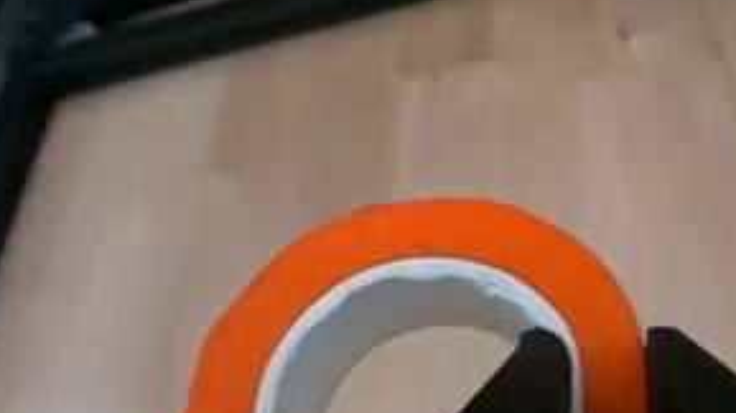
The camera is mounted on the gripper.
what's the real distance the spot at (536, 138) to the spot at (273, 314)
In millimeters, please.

Looks like 235 millimeters.

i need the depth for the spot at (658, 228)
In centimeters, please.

It's roughly 28.4 centimeters from the lens.

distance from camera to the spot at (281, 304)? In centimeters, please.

The spot at (281, 304) sits about 11.4 centimeters away.

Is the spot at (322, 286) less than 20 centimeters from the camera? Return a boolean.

True

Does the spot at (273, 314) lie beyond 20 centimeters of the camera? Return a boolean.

False

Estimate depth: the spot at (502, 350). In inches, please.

Close to 11.1 inches.

